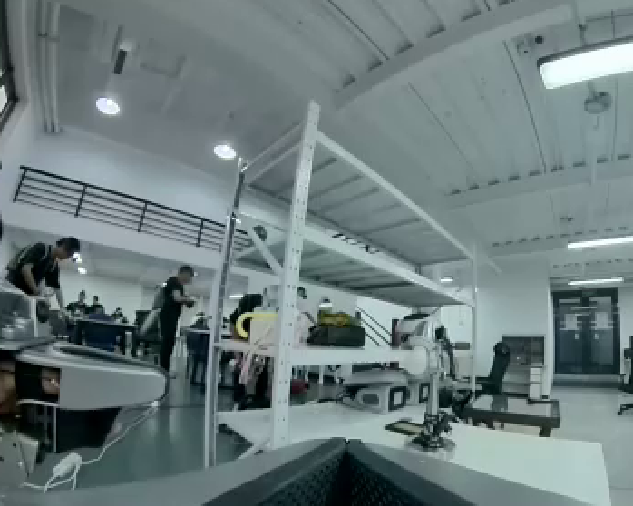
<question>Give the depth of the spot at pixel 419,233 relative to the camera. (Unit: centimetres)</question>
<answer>The spot at pixel 419,233 sits about 184.4 cm away.</answer>
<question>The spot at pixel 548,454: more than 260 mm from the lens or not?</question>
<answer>Yes</answer>
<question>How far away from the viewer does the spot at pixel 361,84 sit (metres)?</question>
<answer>1.797 m or so.</answer>
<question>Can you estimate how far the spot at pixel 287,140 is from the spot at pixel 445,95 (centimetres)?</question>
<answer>Looks like 143.6 cm.</answer>
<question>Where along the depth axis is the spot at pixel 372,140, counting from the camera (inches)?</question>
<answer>Around 97.5 in.</answer>
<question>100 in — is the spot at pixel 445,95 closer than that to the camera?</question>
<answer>Yes</answer>
